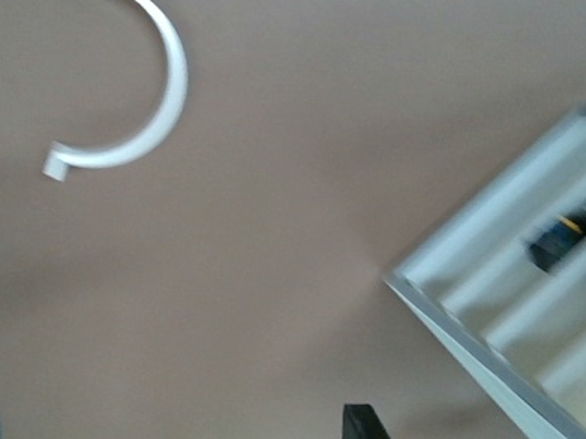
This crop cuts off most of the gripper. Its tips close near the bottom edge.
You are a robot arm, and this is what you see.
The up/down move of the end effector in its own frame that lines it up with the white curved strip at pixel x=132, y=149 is 7.7 centimeters up.
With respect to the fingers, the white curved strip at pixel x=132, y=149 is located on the left.
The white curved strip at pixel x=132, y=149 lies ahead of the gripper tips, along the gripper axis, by 36.0 centimeters.
